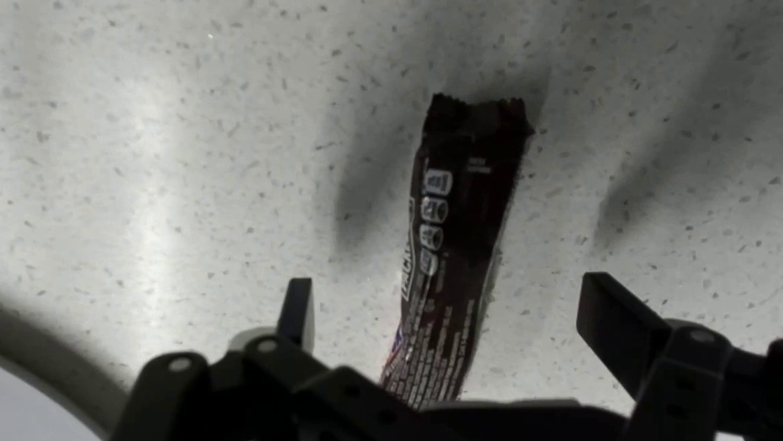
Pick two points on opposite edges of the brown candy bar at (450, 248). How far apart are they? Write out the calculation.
Real size ≈ 2.8 cm
Endpoints: (408, 237), (492, 259)
Size in pixels = sqrt((492 - 408)^2 + (259 - 237)^2) = 87 px
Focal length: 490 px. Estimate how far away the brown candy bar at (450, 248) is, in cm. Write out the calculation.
Depth = focal length * real size / size in pixels = 490 * 2.8 / 87 = 15.8 cm
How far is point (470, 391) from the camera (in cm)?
21.3
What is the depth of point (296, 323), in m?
0.13
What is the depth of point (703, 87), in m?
0.16
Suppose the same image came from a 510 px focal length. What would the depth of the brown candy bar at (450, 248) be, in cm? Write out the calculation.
Depth = focal length * real size / size in pixels = 510 * 2.8 / 87 = 16.4 cm
